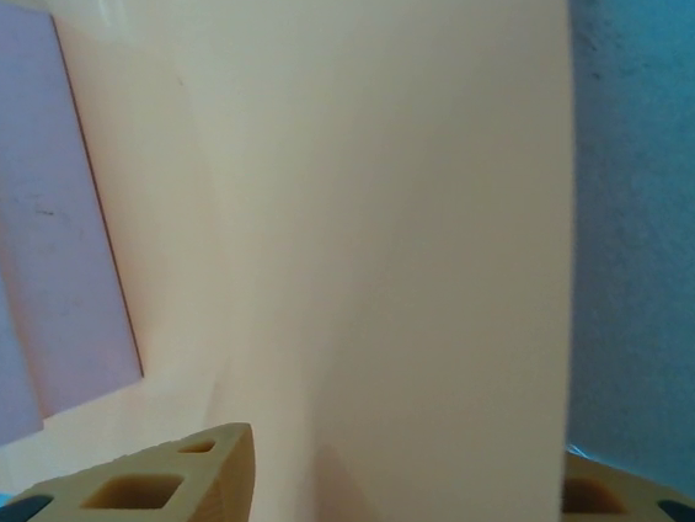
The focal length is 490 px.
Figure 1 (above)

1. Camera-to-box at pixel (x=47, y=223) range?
It's 17.1 cm away.
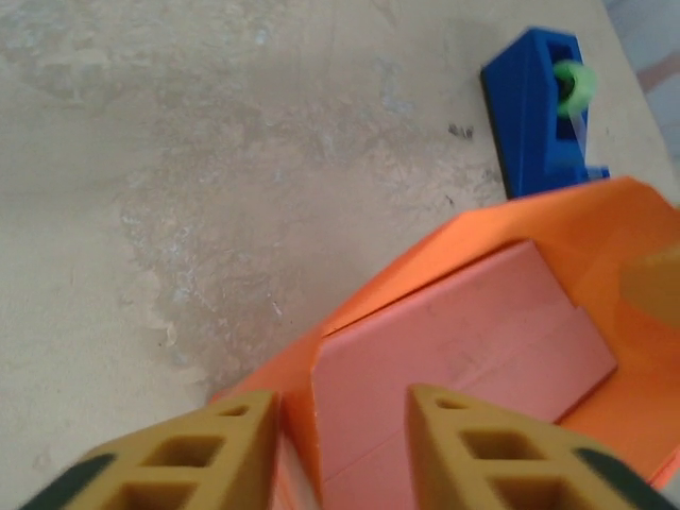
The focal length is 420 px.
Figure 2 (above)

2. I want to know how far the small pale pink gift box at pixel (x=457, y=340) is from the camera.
15.3 cm, roughly.
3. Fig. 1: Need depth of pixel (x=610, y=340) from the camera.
About 8.9 cm.
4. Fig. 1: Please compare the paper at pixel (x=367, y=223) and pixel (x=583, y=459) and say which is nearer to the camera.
Pixel (x=583, y=459) sits closer.
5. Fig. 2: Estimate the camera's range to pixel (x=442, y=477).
It's roughly 6.0 cm from the lens.
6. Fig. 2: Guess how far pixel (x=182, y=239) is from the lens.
It's roughly 27.4 cm from the lens.
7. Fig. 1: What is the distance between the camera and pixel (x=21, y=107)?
17.0 cm, roughly.
